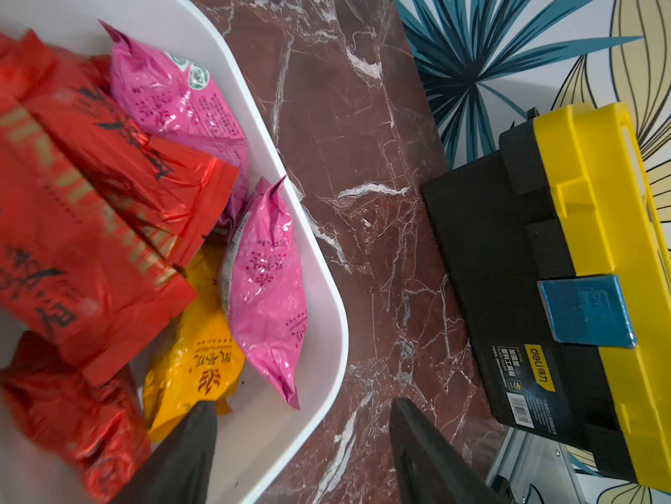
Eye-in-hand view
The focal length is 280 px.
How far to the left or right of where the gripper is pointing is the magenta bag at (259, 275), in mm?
left by 21 millimeters
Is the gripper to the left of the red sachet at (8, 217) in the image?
no
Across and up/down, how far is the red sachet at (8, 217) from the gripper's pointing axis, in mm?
left by 106 millimeters, up by 52 millimeters
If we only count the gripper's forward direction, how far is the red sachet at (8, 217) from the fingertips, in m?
0.033 meters
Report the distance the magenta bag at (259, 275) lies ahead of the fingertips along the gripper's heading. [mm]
58 millimeters
